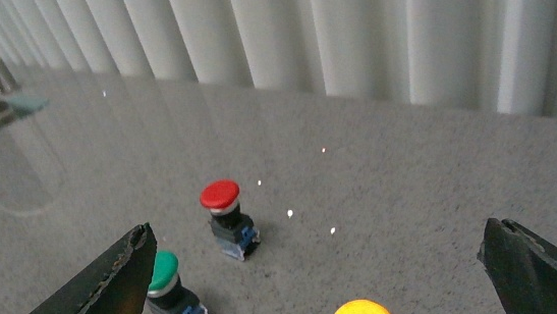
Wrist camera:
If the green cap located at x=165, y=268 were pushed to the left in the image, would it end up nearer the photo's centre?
no
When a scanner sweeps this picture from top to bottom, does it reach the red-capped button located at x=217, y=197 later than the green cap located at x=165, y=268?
no
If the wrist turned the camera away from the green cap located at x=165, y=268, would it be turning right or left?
right
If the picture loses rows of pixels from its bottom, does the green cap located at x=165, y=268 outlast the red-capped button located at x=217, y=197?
no
